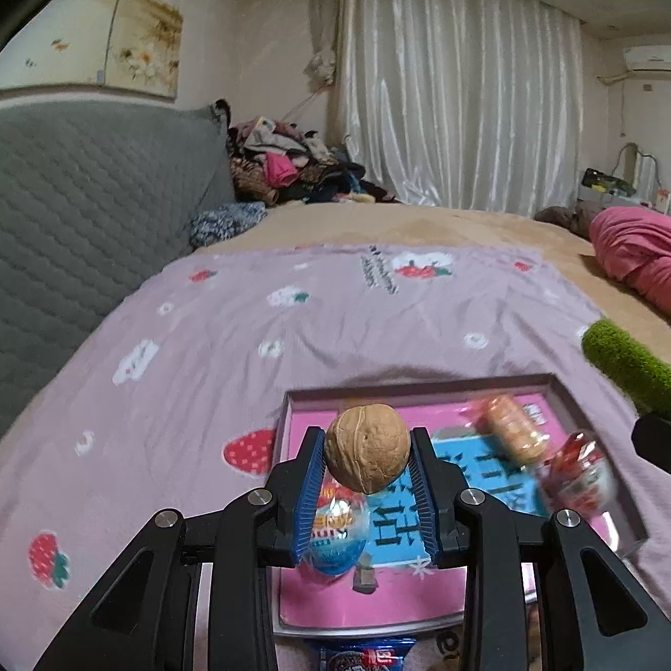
(1) In a left-right mirrored copy of this photo, which side shows the grey quilted headboard at 141,175, right or left?
A: left
B: right
Solution: B
(2) If this photo were mirrored left to right, would the part of the grey quilted headboard at 141,175 end up on the right half?
A: no
B: yes
Solution: B
